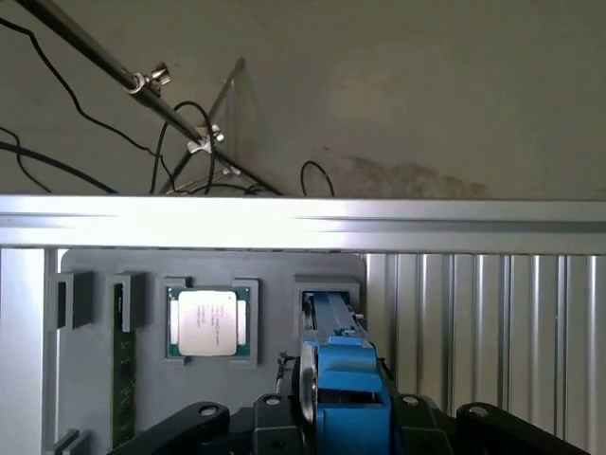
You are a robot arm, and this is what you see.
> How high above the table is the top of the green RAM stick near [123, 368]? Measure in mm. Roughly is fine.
24 mm
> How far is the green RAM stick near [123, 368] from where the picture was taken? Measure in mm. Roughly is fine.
240 mm
